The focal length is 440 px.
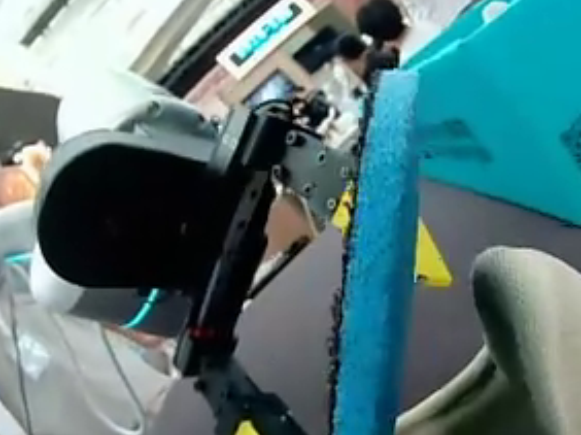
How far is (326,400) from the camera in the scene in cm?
32.7

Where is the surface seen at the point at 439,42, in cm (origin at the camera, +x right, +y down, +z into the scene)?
(20.0, -25.6, 55.6)

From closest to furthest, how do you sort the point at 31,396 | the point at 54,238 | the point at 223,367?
the point at 54,238
the point at 223,367
the point at 31,396

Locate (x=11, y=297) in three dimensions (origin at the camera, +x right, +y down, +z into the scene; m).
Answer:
(-0.678, 0.155, 0.879)

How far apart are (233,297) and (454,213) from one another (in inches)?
11.55

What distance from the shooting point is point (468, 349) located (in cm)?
24.2

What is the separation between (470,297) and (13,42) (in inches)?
242.38

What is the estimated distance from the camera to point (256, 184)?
0.19 meters

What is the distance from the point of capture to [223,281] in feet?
0.65

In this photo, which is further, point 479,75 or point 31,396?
point 31,396

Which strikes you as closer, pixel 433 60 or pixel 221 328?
pixel 221 328

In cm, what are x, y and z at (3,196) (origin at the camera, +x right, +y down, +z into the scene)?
(-326.2, -40.0, 416.8)

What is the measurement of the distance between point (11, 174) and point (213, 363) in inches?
215.42

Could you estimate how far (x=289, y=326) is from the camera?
1.806ft

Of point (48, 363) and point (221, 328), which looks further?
point (48, 363)

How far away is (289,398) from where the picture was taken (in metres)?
0.39

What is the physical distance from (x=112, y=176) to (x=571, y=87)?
253mm

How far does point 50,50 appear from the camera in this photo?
5.09 m

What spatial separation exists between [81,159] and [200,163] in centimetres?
5.5

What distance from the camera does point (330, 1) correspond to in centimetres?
570.5

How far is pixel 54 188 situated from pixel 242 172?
0.08 meters

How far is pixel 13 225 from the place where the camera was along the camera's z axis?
608 mm

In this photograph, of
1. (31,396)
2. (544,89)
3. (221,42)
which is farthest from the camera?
(221,42)
